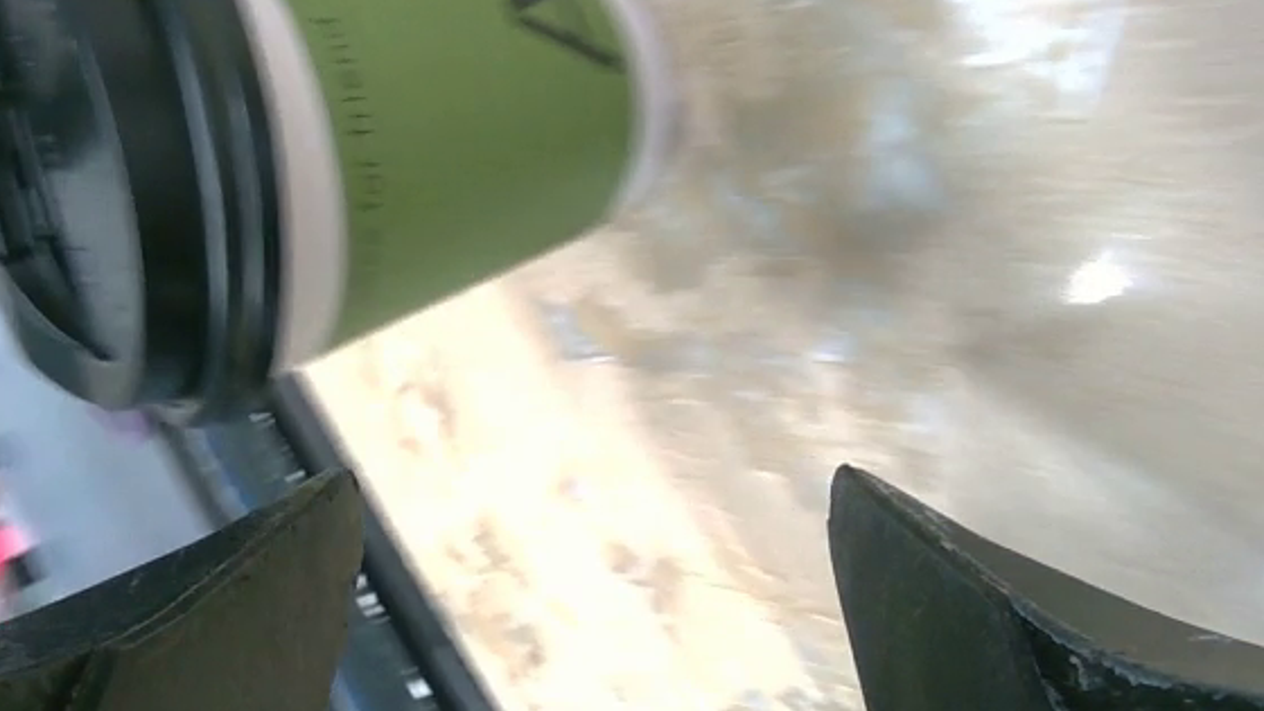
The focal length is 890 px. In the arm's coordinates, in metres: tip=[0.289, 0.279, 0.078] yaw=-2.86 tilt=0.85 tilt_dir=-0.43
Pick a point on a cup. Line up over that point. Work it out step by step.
Cup: pixel (425, 98)
Spot straight below the gripper: (794, 379)
Offset right in the image ≈ -0.026 m
Offset up in the image ≈ 0.063 m
Image right, in the arm's axes = (cos(yaw), sin(yaw)) = (cos(-2.86), sin(-2.86)) = (-0.961, -0.278)
Image up, in the arm's axes = (-sin(yaw), cos(yaw)) = (0.278, -0.961)
Move = offset right * image right + offset up * image up = -0.026 * (-0.961, -0.278) + 0.063 * (0.278, -0.961) = (0.042, -0.053) m
New position = tip + move = (0.289, 0.279) + (0.042, -0.053) = (0.331, 0.226) m
Distance to move = sqrt(0.042^2 + (-0.053)^2) = 0.068 m
Lined up to begin with (within 0.02 m)? 0.068 >= 0.02, so no
